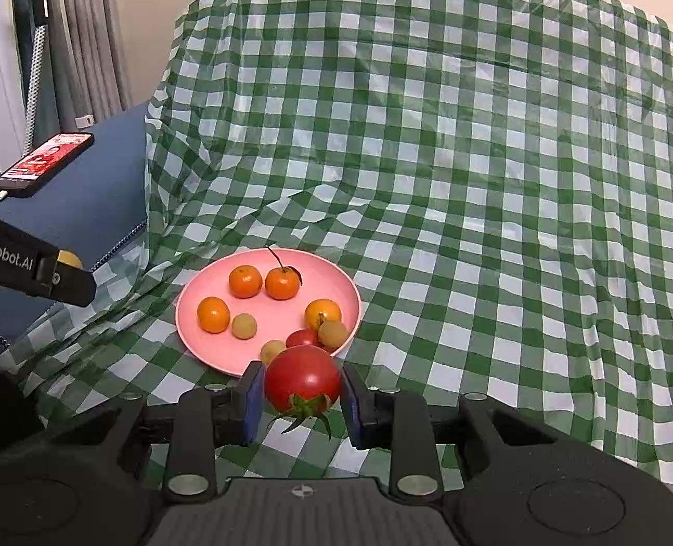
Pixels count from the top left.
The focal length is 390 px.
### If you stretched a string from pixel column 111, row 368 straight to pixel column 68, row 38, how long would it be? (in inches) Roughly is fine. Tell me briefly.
A string stretched from pixel column 111, row 368 to pixel column 68, row 38 would measure 31 in.

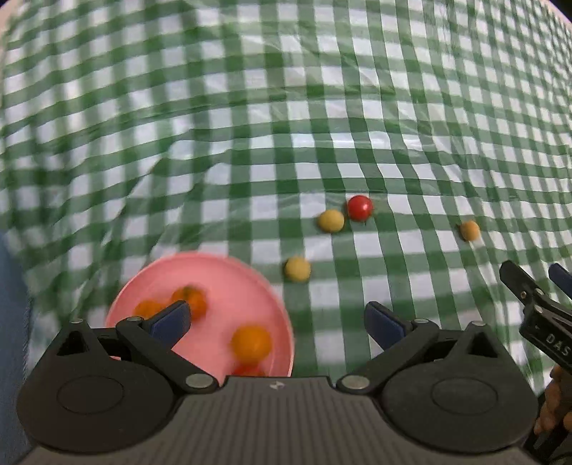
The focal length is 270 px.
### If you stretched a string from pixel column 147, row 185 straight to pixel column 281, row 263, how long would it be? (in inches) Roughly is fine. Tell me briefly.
A string stretched from pixel column 147, row 185 to pixel column 281, row 263 would measure 8 in.

